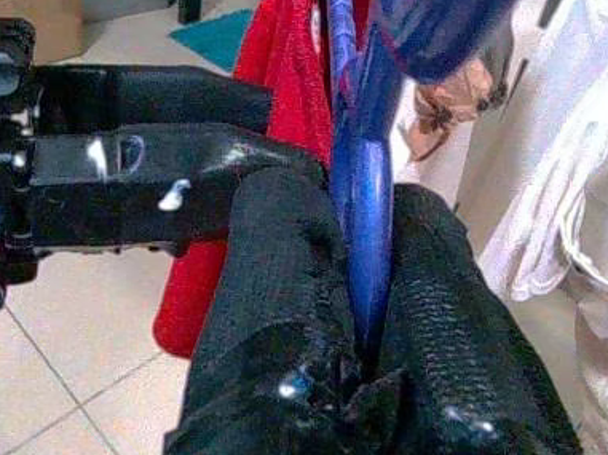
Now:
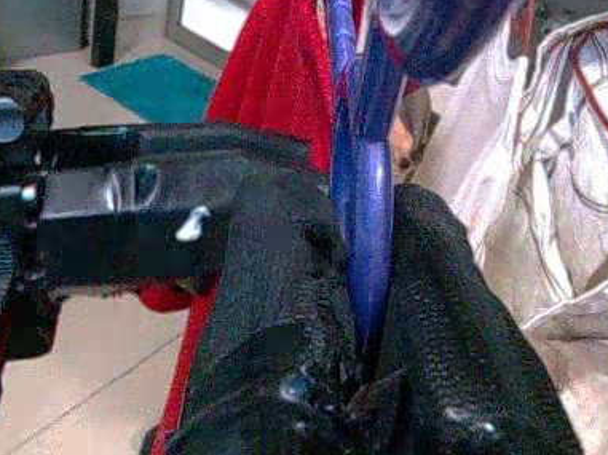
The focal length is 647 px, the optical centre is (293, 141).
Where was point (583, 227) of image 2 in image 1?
out of view
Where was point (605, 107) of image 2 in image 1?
out of view
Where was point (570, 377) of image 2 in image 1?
out of view
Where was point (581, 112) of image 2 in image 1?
out of view
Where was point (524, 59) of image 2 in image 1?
out of view
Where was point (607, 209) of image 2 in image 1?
out of view
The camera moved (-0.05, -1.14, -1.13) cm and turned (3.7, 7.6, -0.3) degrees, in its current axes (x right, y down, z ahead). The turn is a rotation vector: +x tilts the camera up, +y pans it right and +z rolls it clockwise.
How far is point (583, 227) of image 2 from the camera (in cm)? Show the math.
Match in image 1: out of view, so can't triangulate
Depth: about 59.7 cm
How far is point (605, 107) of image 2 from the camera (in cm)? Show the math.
Match in image 1: out of view, so can't triangulate
Depth: about 58.8 cm
